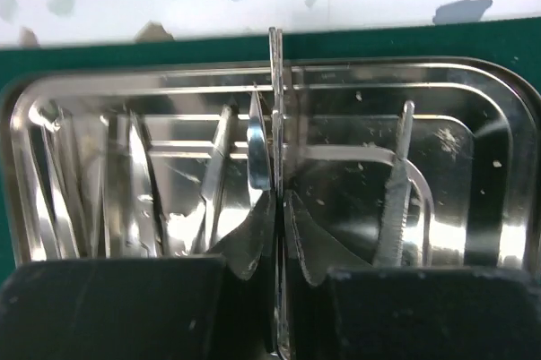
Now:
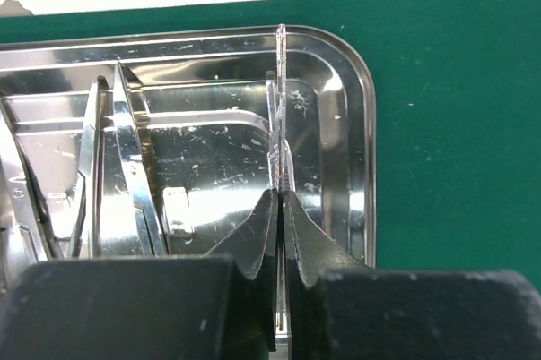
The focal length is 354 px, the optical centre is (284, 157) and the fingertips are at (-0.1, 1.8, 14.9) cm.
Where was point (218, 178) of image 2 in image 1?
[344, 219]
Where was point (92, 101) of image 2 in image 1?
[223, 128]
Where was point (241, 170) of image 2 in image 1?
[372, 213]
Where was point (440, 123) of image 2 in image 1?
out of view
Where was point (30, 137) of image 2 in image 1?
[160, 158]
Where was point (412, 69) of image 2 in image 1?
out of view
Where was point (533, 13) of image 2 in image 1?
out of view
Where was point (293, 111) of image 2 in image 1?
[440, 153]
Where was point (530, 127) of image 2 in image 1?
out of view
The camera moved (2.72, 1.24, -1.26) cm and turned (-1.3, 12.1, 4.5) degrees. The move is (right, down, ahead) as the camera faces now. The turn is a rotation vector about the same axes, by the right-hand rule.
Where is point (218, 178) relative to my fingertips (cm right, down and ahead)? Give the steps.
In image 1: (344, 219)
Lens distortion: small
Corrected for the turn = (344, 219) rotated by (1.3, -12.1, -4.5) degrees = (273, 208)
Parallax in x = 273 - 218 = 55 px
Pixels from centre = 273 - 284 = -11 px
Depth = (focal length * move right - pixels from centre * move ahead) / parallax = (354 * 2.72 - (-11) * (-1.26)) / 55 = (962.88 - 13.86) / 55 = 949.02 / 55 = 17.3 cm
Right of the camera = (x - centre x) * depth / focal length = (218 - 284) * 17.3 / 354 = -3.2 cm
Down from the camera = (y - centre y) * depth / focal length = (178 - 157) * 17.3 / 354 = 1.0 cm
Offset = (right, down, depth) - fingertips = (-3.2, 1.0, 17.3) - (-0.1, 1.8, 14.9) = (-3.1, -0.8, 2.4) cm
Between the fingers? no
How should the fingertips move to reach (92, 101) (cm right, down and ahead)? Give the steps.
In image 1: (223, 128)
Lens distortion: small
Corrected for the turn = (223, 128) rotated by (1.3, -12.1, -4.5) degrees = (139, 126)
Parallax in x = 139 - 92 = 47 px
Pixels from centre = 139 - 284 = -145 px
Depth = (focal length * move right - pixels from centre * move ahead) / parallax = (354 * 2.72 - (-145) * (-1.26)) / 47 = (962.88 - 182.7) / 47 = 780.18 / 47 = 16.6 cm
Right of the camera = (x - centre x) * depth / focal length = (92 - 284) * 16.6 / 354 = -9.0 cm
Down from the camera = (y - centre y) * depth / focal length = (101 - 157) * 16.6 / 354 = -2.6 cm
Offset = (right, down, depth) - fingertips = (-9.0, -2.6, 16.6) - (-0.1, 1.8, 14.9) = (-8.9, -4.4, 1.7) cm
Between the fingers? no
